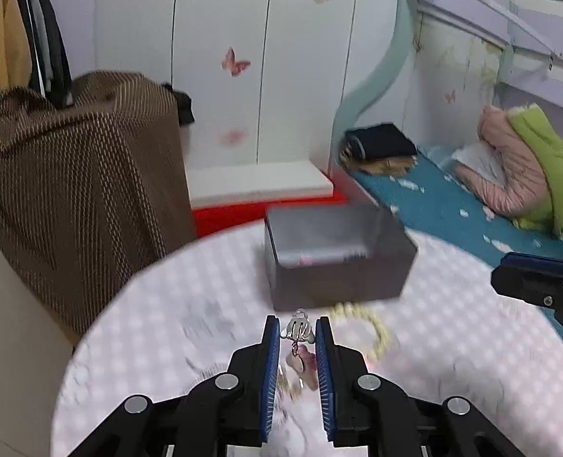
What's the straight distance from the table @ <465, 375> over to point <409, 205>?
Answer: 0.939 metres.
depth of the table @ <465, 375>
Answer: 0.219 metres.
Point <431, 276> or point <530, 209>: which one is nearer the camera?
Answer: Point <431, 276>.
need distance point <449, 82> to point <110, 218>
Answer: 1.770 metres.
